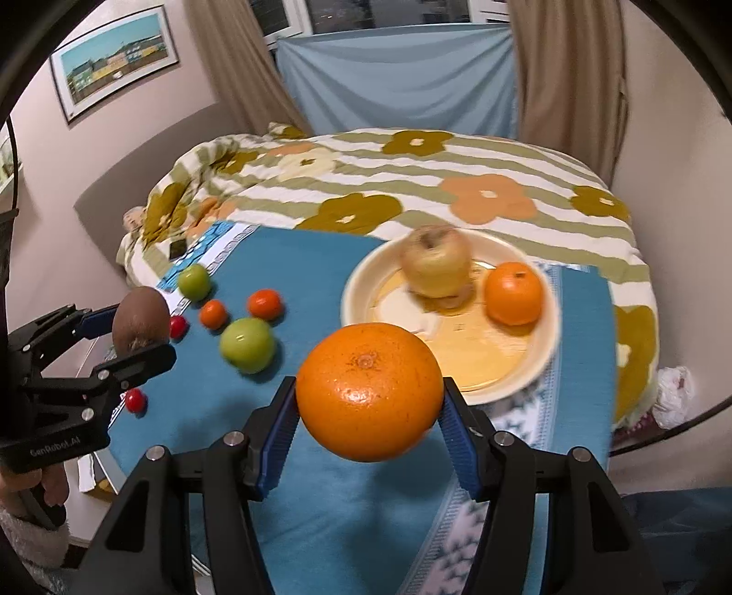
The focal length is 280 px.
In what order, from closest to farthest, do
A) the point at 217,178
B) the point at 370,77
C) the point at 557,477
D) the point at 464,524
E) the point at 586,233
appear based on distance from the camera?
the point at 557,477 → the point at 464,524 → the point at 586,233 → the point at 217,178 → the point at 370,77

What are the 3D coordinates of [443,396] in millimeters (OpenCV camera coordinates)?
(29, 31, 100)

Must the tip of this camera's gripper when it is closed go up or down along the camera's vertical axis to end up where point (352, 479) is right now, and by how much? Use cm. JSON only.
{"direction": "down", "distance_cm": 9.3}

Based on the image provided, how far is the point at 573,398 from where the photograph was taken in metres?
0.19

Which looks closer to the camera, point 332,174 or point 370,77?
point 332,174

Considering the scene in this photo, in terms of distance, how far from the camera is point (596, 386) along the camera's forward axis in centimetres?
18.5

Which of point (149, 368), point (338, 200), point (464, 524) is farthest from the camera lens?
point (338, 200)

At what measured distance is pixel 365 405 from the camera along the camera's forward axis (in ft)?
0.28

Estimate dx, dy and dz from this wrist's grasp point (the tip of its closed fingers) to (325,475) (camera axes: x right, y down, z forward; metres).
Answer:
(-0.034, 0.093, 0.067)

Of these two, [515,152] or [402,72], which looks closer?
[515,152]

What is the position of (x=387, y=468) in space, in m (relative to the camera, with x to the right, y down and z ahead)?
(0.016, 0.120, 0.193)

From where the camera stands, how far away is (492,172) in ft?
2.46

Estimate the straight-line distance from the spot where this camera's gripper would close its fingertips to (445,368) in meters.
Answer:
0.12

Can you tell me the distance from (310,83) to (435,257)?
165.0 centimetres

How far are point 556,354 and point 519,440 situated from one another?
195mm

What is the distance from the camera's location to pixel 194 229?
91.2cm

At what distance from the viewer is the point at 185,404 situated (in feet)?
0.83

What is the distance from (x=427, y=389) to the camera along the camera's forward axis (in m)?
0.09

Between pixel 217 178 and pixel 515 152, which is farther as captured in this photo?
pixel 217 178

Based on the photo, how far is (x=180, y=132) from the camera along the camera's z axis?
102.5cm

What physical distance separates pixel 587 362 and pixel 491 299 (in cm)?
11.8

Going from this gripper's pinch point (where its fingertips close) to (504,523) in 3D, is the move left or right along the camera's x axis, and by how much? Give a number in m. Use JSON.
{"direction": "right", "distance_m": 0.029}

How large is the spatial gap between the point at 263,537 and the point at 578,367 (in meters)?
0.31

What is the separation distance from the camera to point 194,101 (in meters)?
1.08

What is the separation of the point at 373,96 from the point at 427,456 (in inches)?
63.91

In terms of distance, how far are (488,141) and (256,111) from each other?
1.41 metres

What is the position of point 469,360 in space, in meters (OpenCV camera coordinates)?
(0.090, 0.041, 0.231)
